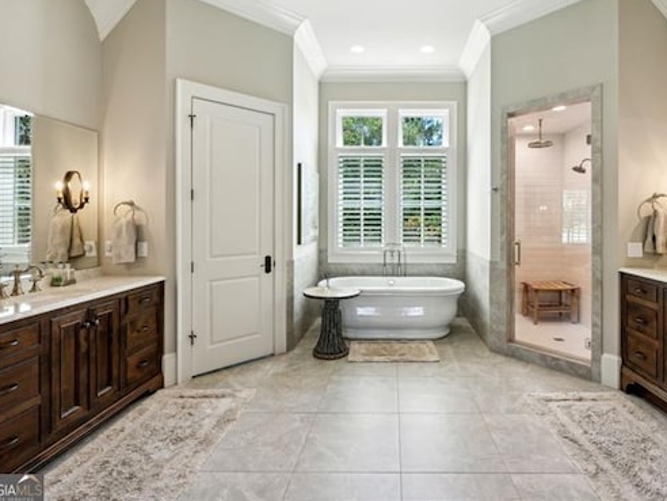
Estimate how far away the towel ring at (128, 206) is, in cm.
326.2
